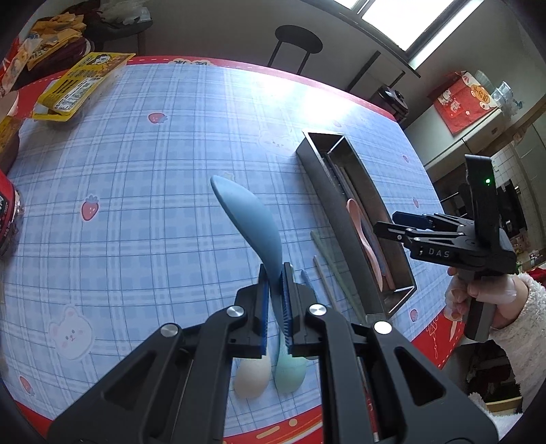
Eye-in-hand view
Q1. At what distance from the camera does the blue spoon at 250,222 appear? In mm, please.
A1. Maybe 94 millimeters.

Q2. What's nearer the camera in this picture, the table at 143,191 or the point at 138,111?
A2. The table at 143,191 is closer.

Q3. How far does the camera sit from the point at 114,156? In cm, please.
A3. Estimated at 19.9 centimeters.

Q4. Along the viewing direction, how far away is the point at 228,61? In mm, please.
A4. Roughly 370 millimeters from the viewpoint.

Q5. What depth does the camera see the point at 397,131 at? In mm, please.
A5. Estimated at 570 millimeters.

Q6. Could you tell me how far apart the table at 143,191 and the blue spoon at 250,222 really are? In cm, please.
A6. Just about 17.6 centimeters.

